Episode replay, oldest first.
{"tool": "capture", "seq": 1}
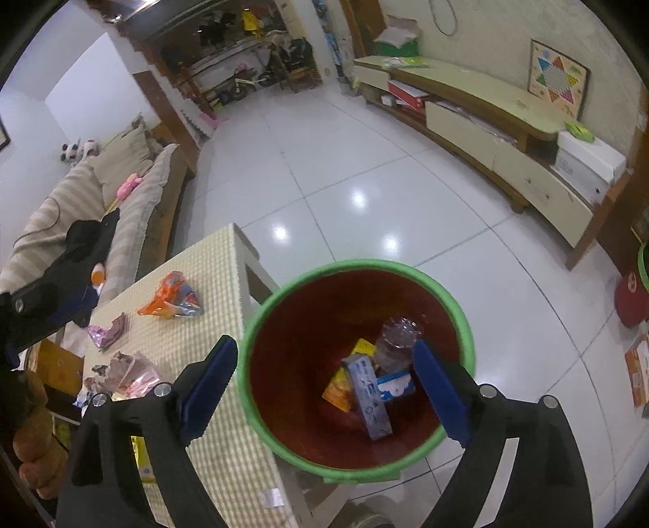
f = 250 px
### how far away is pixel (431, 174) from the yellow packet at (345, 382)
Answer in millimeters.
1015

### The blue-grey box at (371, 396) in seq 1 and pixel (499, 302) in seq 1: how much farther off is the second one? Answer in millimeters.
295

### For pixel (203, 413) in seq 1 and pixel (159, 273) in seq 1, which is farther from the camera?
pixel (159, 273) in seq 1

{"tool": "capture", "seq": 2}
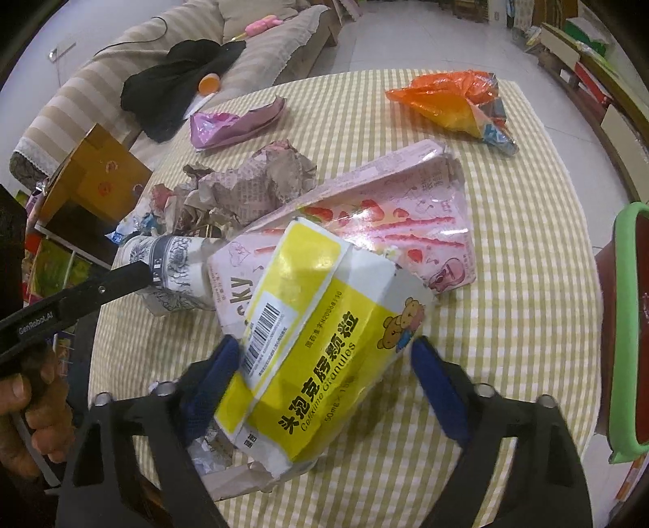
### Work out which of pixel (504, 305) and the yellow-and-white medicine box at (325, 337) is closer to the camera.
yellow-and-white medicine box at (325, 337)

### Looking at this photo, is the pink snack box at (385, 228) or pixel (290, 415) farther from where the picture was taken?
pink snack box at (385, 228)

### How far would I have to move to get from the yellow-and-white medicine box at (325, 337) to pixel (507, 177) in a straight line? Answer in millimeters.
192

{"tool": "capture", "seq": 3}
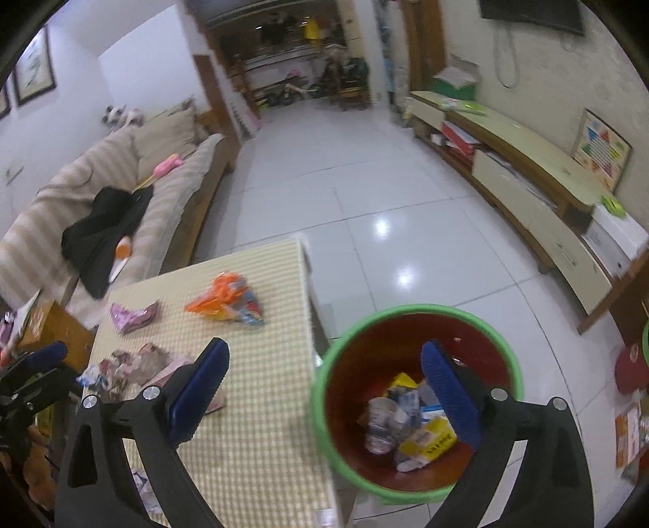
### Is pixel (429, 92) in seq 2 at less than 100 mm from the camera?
nope

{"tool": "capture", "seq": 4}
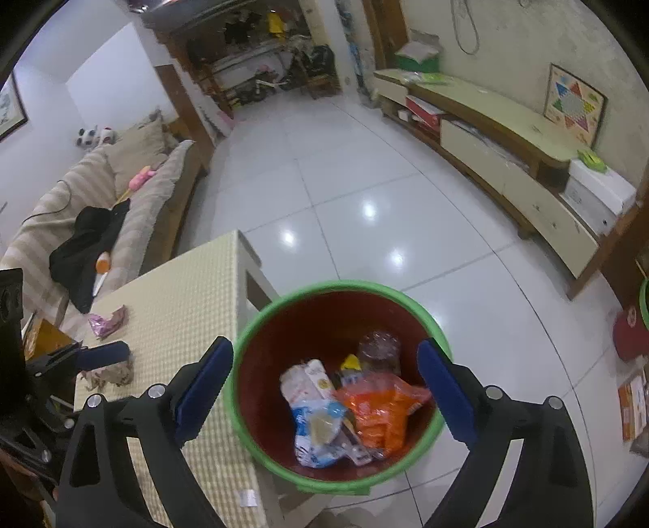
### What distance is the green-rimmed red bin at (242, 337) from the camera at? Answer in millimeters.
286

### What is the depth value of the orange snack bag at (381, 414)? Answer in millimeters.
251

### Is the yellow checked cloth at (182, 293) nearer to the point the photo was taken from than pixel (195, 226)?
yep

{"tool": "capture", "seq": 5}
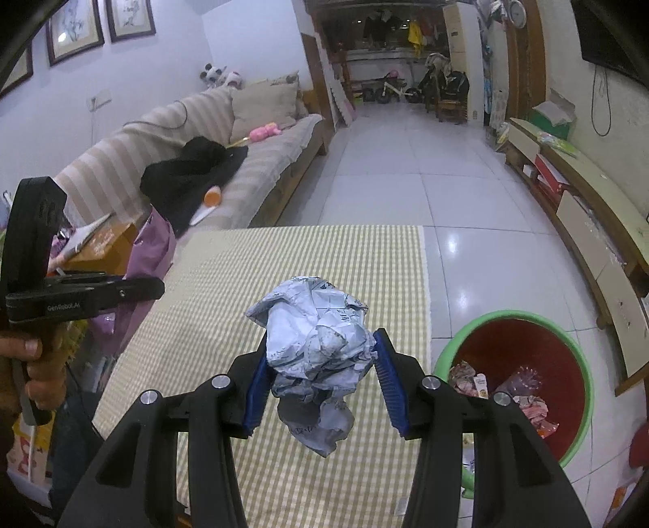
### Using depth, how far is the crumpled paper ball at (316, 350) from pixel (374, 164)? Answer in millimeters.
1850

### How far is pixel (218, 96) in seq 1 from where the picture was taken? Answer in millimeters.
3225

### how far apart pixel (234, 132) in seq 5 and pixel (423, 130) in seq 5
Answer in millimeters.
1913

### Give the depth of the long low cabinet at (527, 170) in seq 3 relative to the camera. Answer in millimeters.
727

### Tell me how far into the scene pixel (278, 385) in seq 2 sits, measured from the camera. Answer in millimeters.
97

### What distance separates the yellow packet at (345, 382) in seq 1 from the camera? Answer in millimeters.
416

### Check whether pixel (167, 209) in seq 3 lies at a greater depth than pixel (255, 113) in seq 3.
nope

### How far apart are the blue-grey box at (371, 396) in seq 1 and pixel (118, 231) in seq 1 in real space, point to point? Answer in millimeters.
1194

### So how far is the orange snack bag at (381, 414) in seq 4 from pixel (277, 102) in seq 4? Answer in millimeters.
3832

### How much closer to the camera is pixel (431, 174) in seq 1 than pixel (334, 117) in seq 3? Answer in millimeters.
1404

